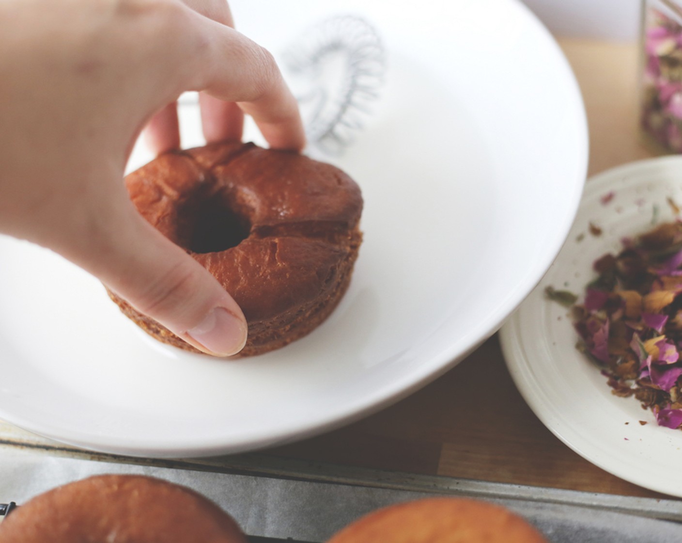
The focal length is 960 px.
Question: Would the doughnut at (x=255, y=232) go between two walls 2 inches apart?
Answer: no

